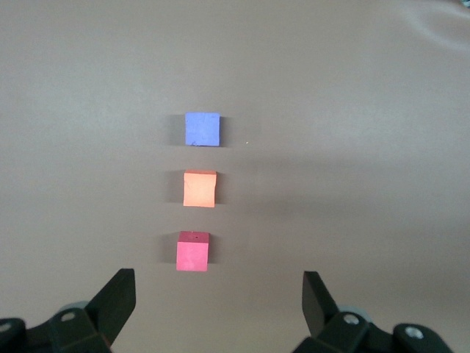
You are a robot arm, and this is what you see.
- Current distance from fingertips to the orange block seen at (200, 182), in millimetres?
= 376
